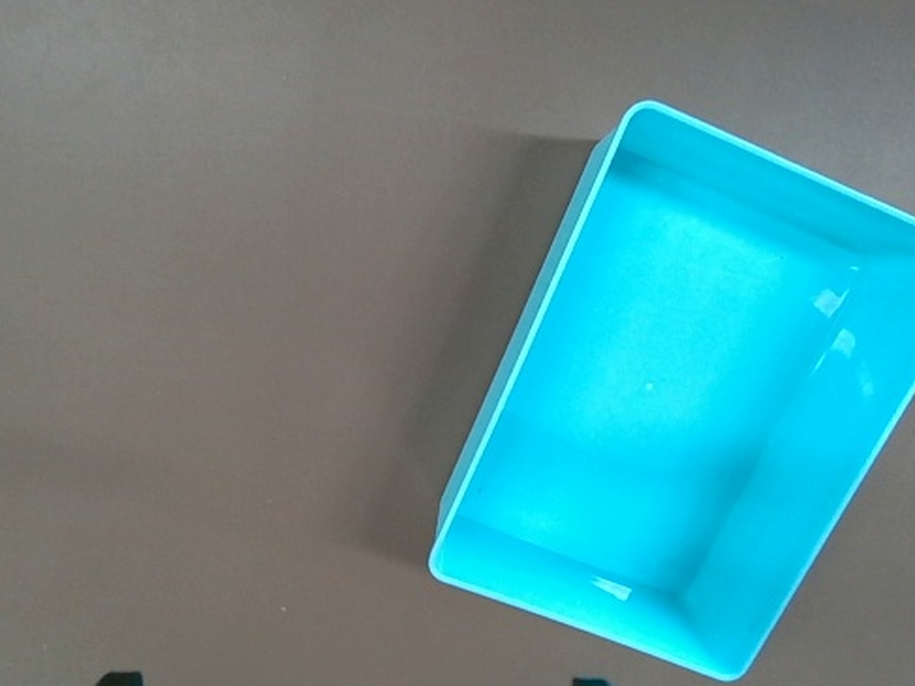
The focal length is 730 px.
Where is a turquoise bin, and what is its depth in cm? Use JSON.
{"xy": [735, 324], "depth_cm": 53.6}
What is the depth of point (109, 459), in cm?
57.1
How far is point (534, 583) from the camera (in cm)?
52.0
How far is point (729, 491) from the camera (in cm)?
57.2
